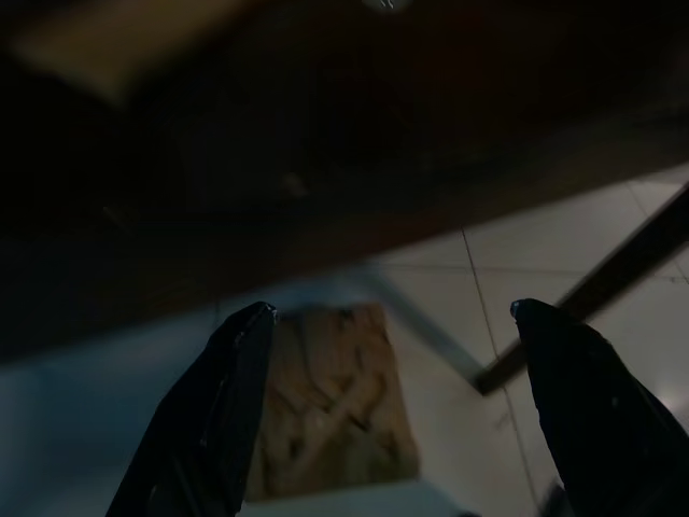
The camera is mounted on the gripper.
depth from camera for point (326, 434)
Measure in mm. 732 millimeters
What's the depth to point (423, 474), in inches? 29.8 inches
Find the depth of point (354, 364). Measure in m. 0.808 meters
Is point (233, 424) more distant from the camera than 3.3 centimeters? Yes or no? yes
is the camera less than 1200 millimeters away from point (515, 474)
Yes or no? yes
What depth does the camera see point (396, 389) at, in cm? 80.3 centimeters
